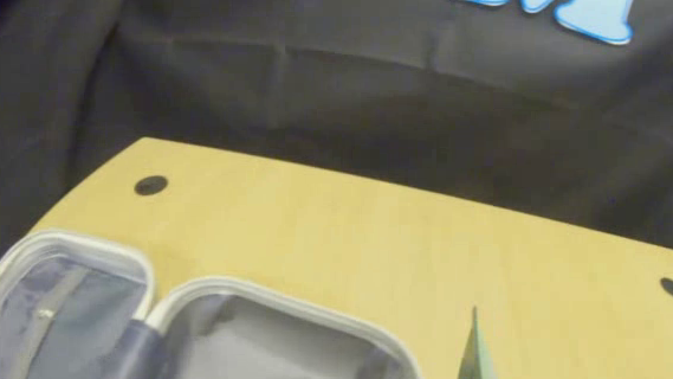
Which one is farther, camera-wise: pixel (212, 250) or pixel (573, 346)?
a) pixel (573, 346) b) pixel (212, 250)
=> b)
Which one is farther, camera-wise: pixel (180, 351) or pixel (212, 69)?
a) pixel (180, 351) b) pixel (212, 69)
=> b)
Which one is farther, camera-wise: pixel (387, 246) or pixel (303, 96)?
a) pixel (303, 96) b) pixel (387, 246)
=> a)
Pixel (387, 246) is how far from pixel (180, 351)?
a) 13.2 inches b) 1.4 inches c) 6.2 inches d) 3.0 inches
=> a)
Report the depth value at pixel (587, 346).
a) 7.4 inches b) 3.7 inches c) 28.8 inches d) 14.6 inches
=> d)
